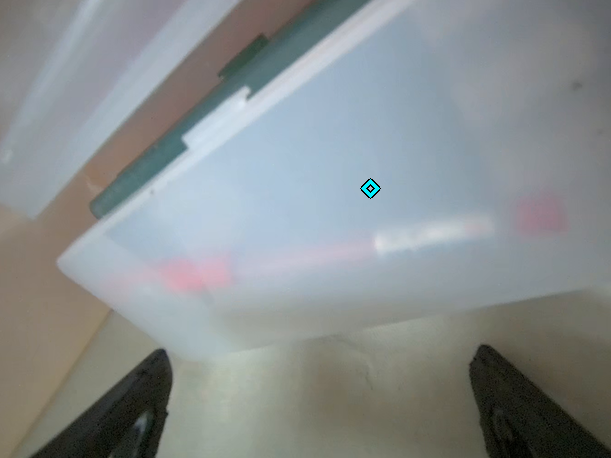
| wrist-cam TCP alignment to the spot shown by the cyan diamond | right: 1 centimeter / up: 5 centimeters |
